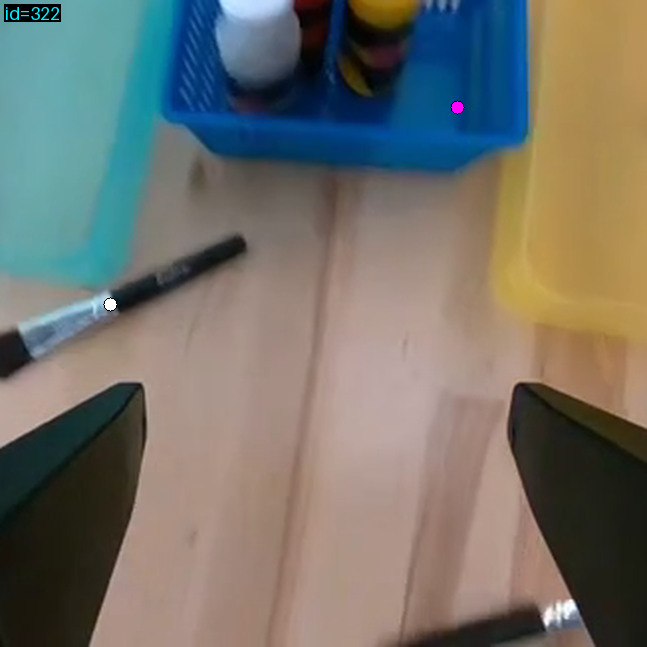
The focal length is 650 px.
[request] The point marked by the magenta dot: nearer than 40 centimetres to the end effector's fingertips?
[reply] yes
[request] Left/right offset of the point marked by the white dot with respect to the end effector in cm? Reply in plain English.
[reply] Roughly 8.7 centimetres left for the point marked by the white dot.
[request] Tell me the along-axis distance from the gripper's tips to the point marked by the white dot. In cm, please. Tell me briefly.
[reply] 18.3 centimetres or so.
